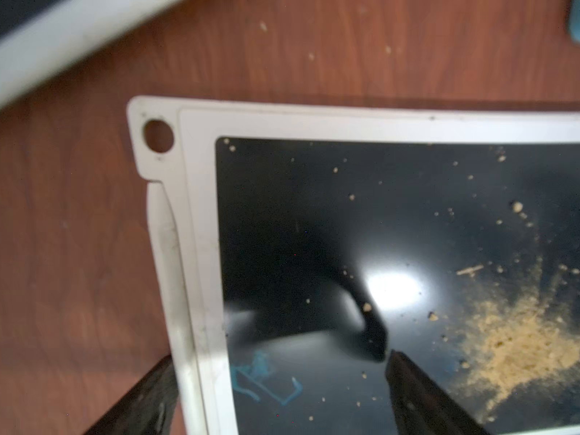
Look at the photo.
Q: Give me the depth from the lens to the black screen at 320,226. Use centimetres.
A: around 8.4 centimetres
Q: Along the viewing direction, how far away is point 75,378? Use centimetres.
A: around 9.1 centimetres
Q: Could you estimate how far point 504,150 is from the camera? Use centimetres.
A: around 8.4 centimetres
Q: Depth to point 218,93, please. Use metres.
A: around 0.069 metres
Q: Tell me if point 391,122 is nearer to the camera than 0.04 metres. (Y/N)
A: N
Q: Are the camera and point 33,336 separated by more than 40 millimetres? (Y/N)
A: Y
